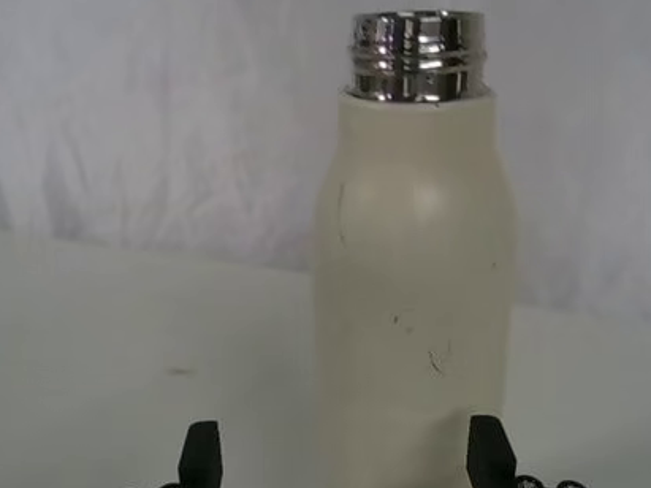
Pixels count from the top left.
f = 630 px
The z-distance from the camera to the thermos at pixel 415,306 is 18cm.
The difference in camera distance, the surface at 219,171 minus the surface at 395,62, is 45cm.
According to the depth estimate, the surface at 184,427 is 37cm from the camera.
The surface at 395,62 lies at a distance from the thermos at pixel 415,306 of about 7cm.
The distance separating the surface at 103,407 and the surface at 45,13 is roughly 44cm.
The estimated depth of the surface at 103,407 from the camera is 39cm.
